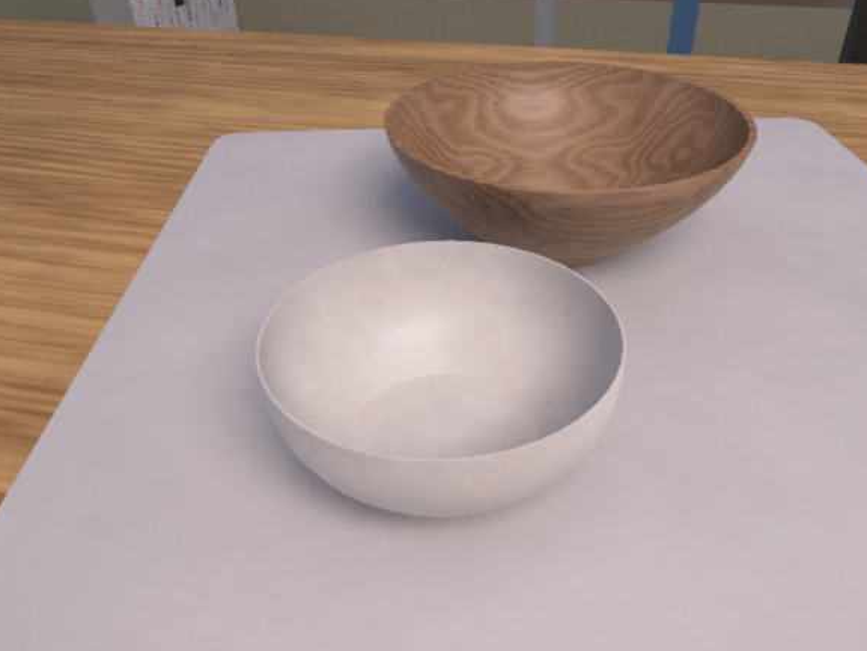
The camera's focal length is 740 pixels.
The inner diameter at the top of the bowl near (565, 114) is 17.3 centimetres.
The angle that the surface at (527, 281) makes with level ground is 83°.
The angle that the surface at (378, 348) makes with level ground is 46°.
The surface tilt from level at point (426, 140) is 54°.
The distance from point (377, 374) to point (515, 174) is 18.6 centimetres.
